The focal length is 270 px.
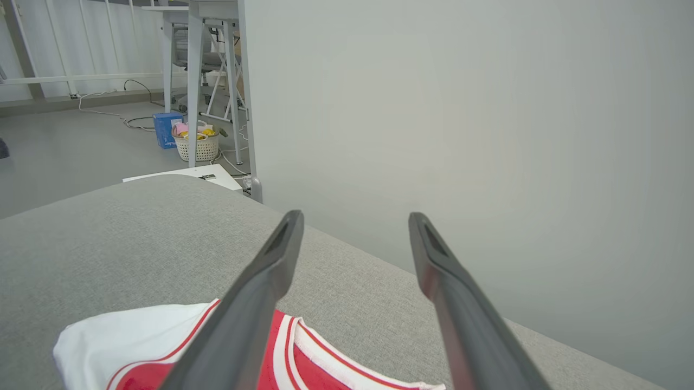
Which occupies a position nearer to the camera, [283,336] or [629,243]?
[283,336]

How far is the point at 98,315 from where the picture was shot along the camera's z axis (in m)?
0.26

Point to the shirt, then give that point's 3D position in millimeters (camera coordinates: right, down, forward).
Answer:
(136, 335), at (-196, 134, 241)

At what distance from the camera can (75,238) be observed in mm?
353

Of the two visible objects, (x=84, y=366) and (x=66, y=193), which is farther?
(x=66, y=193)

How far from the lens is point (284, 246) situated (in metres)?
0.09

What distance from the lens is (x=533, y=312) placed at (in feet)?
1.54

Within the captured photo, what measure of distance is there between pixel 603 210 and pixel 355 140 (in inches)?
16.67

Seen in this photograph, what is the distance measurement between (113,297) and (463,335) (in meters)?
0.36

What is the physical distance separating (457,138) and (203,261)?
1.399 ft

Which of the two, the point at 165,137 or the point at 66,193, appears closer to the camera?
the point at 66,193

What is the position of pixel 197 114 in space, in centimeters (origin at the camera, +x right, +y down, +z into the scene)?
(-64.7, -34.6, 114.6)

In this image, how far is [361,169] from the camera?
0.59 meters

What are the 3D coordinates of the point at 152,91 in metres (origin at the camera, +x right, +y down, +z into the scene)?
(-2.004, -1.052, 2.691)

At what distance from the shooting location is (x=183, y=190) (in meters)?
0.51

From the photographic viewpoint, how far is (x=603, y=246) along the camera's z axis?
1.243 ft

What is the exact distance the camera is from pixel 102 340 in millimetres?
235

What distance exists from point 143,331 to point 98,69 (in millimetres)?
3167
